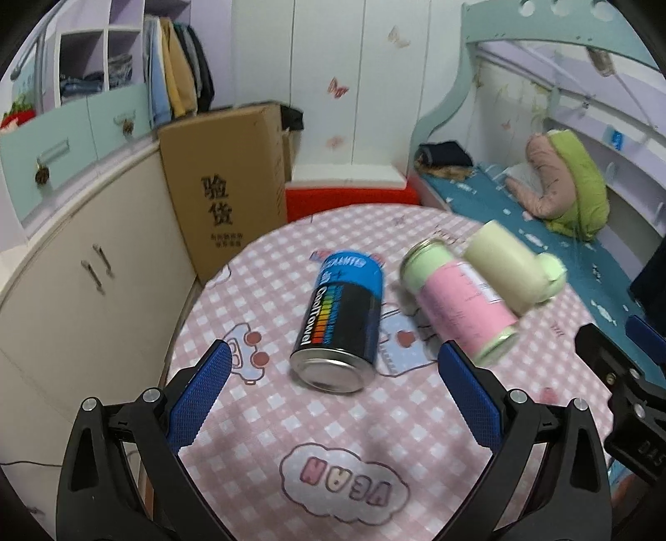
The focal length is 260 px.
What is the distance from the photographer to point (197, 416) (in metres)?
0.073

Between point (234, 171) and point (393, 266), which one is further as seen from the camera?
point (234, 171)

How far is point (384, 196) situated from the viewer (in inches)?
51.92

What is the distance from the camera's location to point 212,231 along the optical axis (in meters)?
1.016

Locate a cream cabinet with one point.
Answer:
(83, 271)

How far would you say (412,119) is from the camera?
137.9 cm

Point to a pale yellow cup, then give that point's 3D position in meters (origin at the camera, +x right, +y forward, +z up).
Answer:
(504, 264), at (0.193, 0.243, 0.007)

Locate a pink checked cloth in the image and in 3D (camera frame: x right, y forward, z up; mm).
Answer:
(333, 425), at (0, 180, -123)

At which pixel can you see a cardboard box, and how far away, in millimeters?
[229, 187], 892 millimeters

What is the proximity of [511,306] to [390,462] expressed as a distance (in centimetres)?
21.7

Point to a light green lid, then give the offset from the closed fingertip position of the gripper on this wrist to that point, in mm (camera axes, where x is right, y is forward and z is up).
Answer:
(552, 273), offset (280, 109, 32)

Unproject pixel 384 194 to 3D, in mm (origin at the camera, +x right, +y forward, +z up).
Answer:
(276, 1312, 408)

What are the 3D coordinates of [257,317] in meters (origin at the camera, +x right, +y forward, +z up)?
(-0.080, 0.261, -0.049)

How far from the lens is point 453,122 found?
53.71 inches

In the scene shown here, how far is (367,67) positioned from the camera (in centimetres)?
114.8

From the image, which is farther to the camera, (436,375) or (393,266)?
(393,266)

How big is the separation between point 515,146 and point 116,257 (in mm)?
2415

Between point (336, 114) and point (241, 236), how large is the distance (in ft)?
3.115

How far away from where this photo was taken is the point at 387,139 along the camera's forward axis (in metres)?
1.471

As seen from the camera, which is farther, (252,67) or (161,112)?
(252,67)

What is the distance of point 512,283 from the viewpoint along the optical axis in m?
0.237

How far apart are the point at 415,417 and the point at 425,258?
150 millimetres
